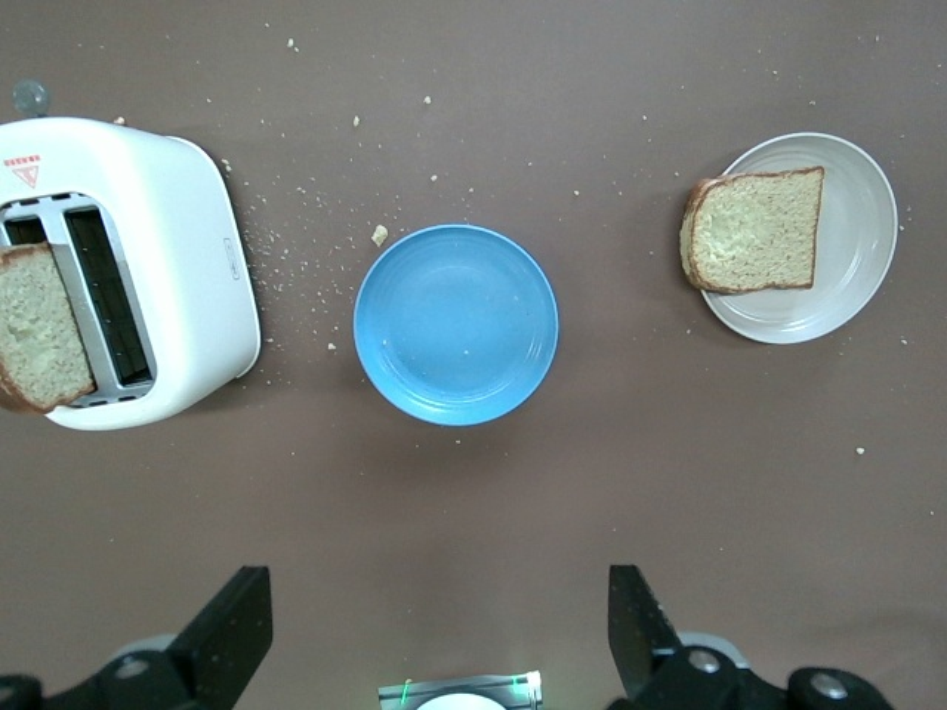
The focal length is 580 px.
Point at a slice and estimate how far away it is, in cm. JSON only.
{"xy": [750, 222], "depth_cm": 52.4}
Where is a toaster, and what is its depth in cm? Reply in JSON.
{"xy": [129, 206], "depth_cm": 39.2}
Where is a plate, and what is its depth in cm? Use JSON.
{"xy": [455, 303], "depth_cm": 57.0}
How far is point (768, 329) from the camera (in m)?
0.575
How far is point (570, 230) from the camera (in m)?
0.560
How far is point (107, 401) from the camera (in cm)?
42.6
